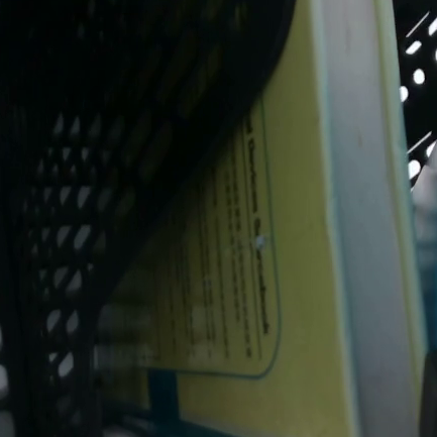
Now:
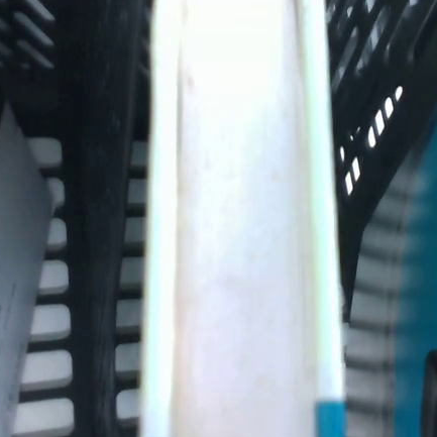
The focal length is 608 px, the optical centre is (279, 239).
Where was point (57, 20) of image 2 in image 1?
[1, 6]
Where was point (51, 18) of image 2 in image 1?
out of view
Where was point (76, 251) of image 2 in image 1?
out of view
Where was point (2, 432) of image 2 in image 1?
out of view
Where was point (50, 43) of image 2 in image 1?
out of view
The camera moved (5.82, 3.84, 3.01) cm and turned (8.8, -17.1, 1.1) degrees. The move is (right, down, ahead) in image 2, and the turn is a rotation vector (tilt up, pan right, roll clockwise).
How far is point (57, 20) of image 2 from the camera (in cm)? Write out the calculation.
Same point in image 1: (1, 6)
Lens distortion: small
Corrected for the turn = (1, 6) rotated by (-8.8, 17.1, -1.1) degrees = (203, 126)
Shift in x = 203 - 57 = 146 px
Pixels from centre = 203 - 279 = -76 px
Depth = (focal length × move right - pixels from centre × move ahead) / shift = (608 × 5.82 - (-76) × 3.01) / 146 = (3538.56 - (-228.76)) / 146 = 3767.32 / 146 = 25.8 cm
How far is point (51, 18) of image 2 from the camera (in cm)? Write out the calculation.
Same point in image 1: out of view, so can't triangulate
Depth ≈ 25.5 cm
